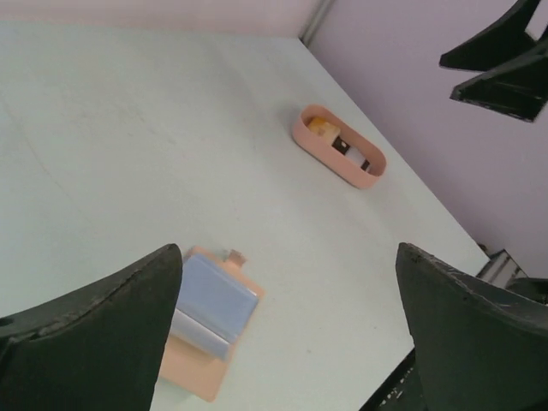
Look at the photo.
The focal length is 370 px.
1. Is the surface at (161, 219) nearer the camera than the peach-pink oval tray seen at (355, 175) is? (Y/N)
Y
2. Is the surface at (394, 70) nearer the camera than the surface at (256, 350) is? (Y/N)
N
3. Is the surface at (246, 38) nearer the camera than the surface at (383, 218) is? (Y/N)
N
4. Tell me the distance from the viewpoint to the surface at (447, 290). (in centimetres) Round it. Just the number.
10
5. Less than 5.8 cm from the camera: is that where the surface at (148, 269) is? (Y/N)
N
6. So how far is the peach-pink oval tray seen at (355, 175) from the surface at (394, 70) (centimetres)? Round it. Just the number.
35
